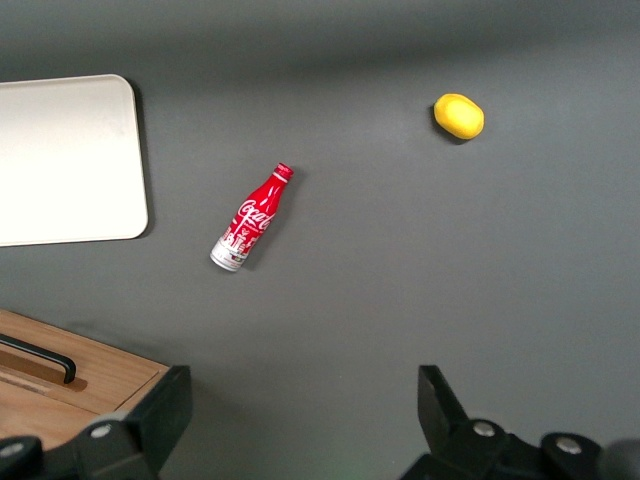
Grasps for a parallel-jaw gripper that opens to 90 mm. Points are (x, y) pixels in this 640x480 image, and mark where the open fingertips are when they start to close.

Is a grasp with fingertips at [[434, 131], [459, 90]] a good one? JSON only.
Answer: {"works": true}

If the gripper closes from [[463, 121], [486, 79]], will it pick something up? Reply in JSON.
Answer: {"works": false, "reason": "finger_hits_object"}

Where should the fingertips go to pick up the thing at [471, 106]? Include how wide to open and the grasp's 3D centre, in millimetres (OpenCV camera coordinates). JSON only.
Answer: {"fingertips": [[443, 137], [470, 97]], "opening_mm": 74, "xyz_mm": [209, -195, 607]}

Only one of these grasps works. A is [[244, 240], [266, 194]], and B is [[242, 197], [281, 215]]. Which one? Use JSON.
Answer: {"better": "B", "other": "too_narrow"}

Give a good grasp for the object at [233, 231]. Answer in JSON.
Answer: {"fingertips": [[237, 204], [273, 230]]}

